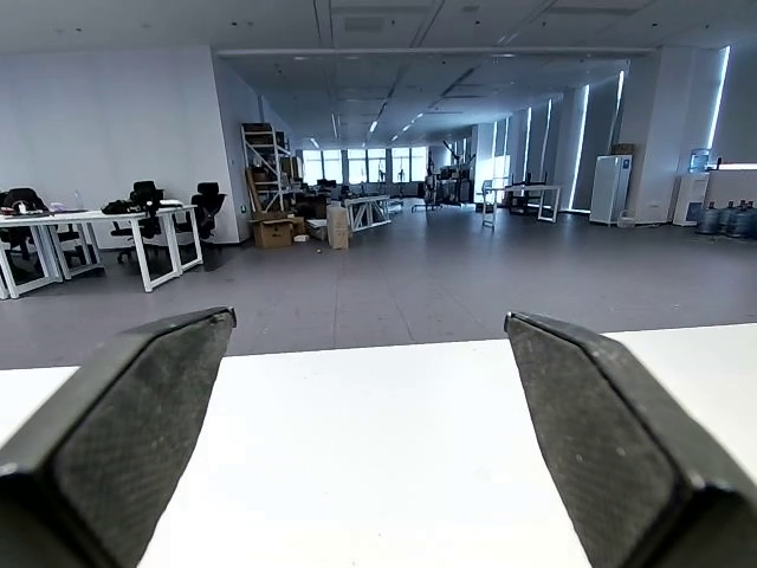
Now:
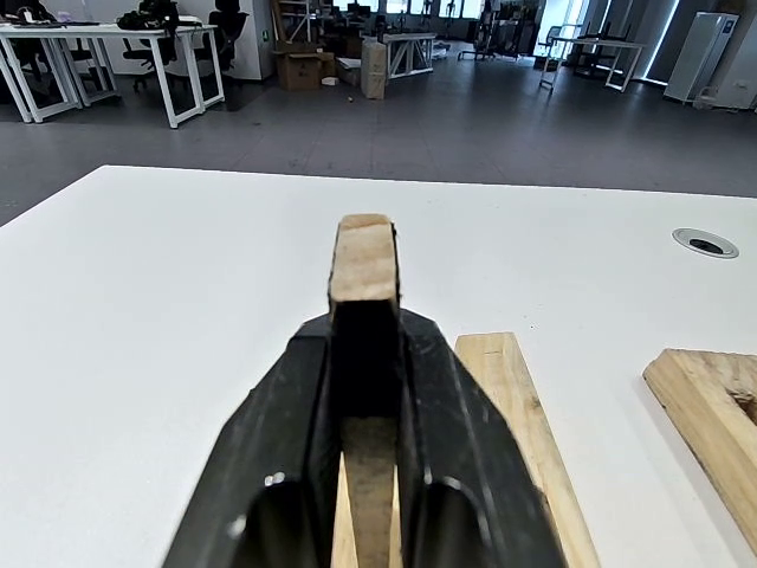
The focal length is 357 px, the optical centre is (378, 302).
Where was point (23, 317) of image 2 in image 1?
out of view
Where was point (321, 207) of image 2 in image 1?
hidden
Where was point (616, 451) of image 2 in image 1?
out of view
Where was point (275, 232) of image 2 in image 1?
hidden
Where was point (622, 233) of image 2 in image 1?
[507, 394]
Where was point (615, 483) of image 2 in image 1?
out of view
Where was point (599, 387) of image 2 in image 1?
out of view
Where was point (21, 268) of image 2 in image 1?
out of view
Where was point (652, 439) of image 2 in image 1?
out of view
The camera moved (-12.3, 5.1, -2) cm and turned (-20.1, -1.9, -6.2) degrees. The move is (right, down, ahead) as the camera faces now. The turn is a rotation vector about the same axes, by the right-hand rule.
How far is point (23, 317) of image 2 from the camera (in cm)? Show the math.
Match in image 1: out of view, so can't triangulate
Depth by eye: about 24.8 cm
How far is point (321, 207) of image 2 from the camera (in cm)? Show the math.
Match in image 1: hidden, so can't triangulate
Depth by eye: about 39.2 cm
